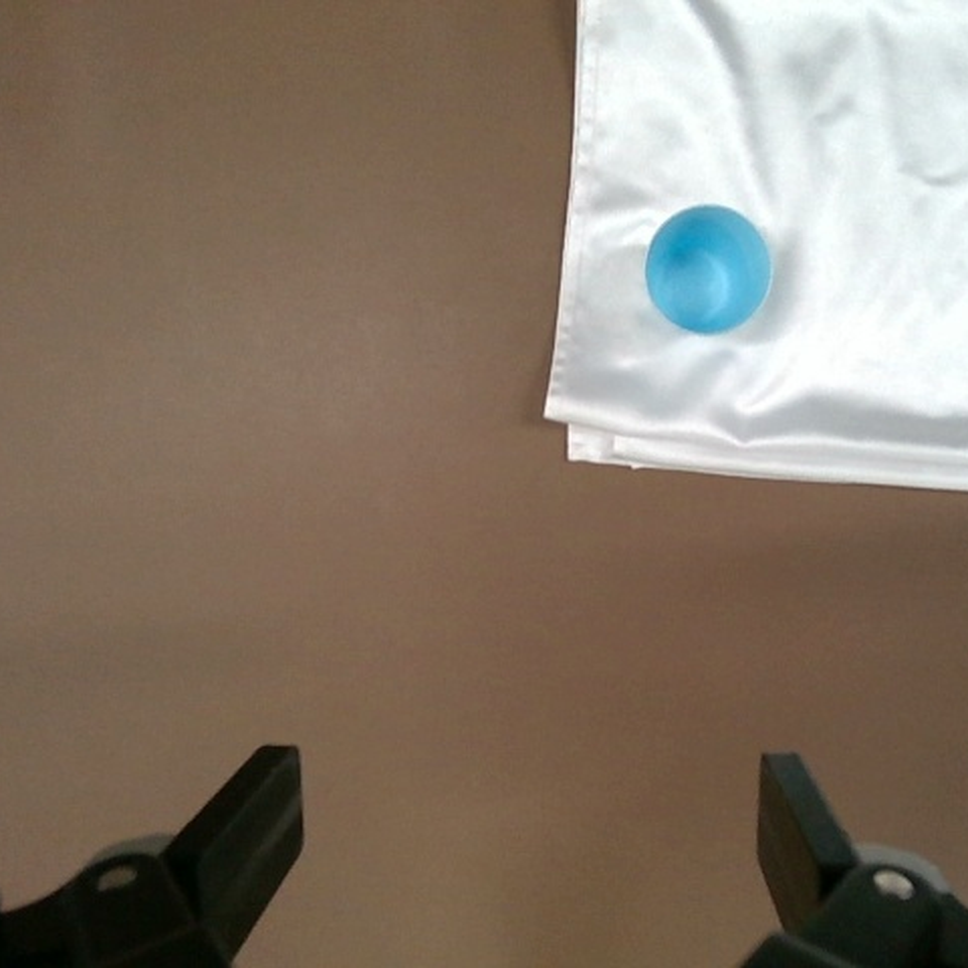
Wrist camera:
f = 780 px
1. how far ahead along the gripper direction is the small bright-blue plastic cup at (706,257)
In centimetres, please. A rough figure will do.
~34 cm
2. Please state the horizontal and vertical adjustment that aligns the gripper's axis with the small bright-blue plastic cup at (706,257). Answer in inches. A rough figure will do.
right 3 in, up 7 in
